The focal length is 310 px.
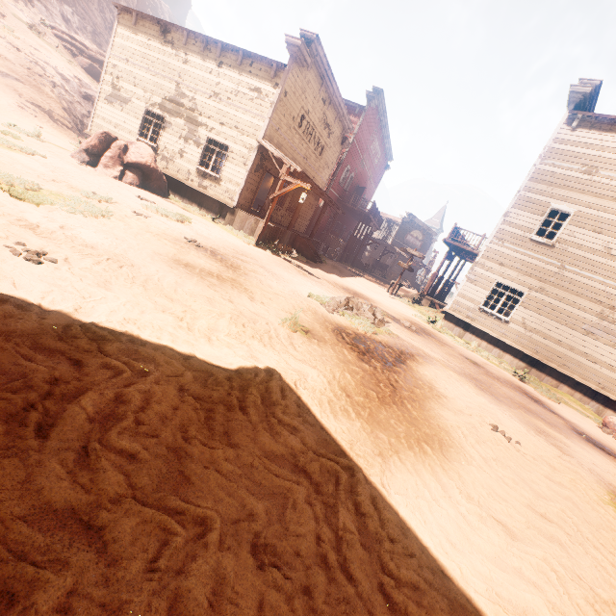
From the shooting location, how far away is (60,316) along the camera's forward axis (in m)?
2.83

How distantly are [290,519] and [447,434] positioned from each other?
309cm

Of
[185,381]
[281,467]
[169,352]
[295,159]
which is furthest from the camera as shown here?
[295,159]

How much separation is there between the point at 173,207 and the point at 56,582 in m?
13.2

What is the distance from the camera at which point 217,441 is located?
7.59ft

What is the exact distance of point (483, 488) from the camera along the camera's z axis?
3.40 m

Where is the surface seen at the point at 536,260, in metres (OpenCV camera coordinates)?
(10.55, -2.20, 14.21)

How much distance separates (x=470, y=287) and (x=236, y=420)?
16.0 metres

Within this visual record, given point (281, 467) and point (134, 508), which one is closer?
point (134, 508)

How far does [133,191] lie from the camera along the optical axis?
38.6 feet

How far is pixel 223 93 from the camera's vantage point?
46.1ft

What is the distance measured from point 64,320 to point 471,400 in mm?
6646

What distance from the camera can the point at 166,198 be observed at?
14.2 metres

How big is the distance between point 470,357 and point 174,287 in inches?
435

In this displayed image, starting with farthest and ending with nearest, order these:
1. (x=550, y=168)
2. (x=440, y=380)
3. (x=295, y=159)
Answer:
(x=295, y=159) > (x=550, y=168) > (x=440, y=380)

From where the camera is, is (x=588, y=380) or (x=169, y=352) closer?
(x=169, y=352)

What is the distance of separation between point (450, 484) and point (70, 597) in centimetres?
318

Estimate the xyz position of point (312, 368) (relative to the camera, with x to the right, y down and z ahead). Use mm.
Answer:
(61, 841, 4305)

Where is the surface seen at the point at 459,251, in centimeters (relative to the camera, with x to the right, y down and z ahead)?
(1072, -398, 2178)

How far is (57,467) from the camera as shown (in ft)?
5.40

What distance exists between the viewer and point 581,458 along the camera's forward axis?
6.16 metres

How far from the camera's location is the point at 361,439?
127 inches

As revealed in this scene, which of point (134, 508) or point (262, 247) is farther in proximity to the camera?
point (262, 247)
